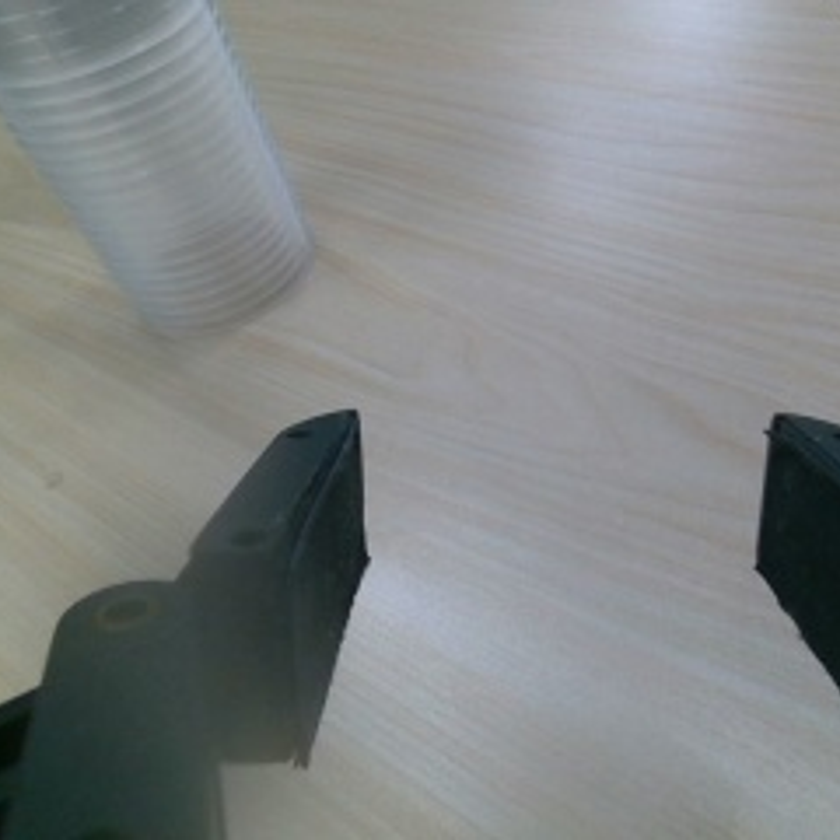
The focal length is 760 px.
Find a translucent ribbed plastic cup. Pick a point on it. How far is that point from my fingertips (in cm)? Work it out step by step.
Where the fingertips would meet: at (555, 463), depth ~ 11.2 cm
Translucent ribbed plastic cup: at (113, 82), depth ~ 20.0 cm
Ahead = object depth - fingertip depth = 20.0 - 11.2 = 8.8 cm
Right of the fingertips ~ -11.0 cm
Down from the fingertips ~ -9.6 cm
Distance = sqrt(ahead**2 + right**2 + down**2) = sqrt(8.8**2 + (-11.0)**2 + (-9.6)**2) = 17.0 cm
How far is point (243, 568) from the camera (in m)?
0.07
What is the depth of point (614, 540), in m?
0.19
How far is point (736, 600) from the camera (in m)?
0.17
